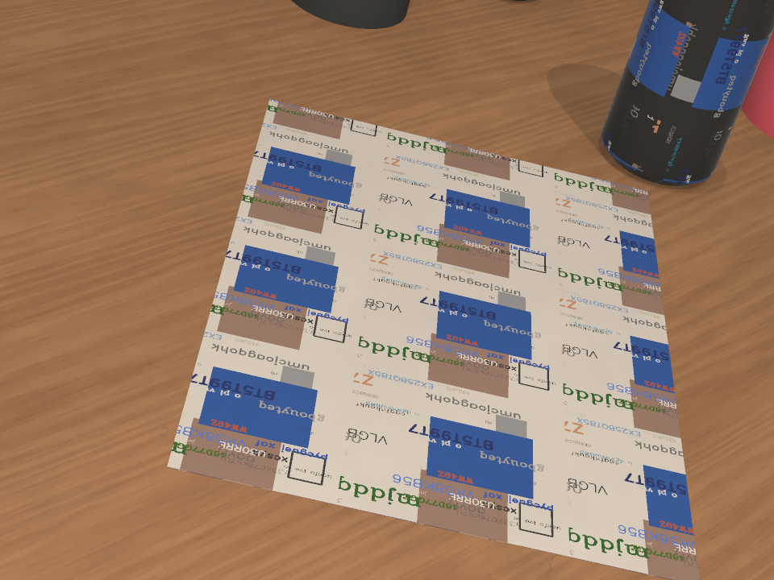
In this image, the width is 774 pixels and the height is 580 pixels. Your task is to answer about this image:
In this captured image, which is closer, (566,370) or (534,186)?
(566,370)

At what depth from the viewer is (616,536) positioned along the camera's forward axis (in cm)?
61.6

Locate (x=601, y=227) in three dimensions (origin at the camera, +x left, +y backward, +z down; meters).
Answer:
(-0.110, -0.806, -0.032)

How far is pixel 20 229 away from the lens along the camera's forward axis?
0.687 m

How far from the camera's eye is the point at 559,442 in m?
0.655

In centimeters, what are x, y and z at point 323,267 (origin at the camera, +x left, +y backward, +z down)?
(2.9, -71.9, -1.1)

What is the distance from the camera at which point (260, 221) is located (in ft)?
2.415

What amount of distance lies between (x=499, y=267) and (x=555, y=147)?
137mm

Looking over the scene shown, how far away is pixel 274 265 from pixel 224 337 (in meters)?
0.062

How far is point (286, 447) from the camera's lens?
24.13 inches

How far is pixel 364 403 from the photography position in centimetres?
64.6

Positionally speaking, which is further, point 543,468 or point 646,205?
point 646,205

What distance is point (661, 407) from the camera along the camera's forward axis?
692 millimetres

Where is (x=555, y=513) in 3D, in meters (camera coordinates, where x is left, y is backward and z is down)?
(-0.067, -0.619, 0.088)

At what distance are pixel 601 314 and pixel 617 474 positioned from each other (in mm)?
113

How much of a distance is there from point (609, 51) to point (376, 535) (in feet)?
1.599

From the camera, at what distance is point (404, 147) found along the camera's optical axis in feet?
2.708

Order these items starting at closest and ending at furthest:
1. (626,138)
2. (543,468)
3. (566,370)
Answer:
(543,468) < (566,370) < (626,138)

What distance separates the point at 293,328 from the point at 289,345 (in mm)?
13

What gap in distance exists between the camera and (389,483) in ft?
2.001

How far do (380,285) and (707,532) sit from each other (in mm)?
187

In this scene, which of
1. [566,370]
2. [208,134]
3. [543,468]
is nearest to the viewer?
[543,468]

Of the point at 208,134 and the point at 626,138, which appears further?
the point at 626,138
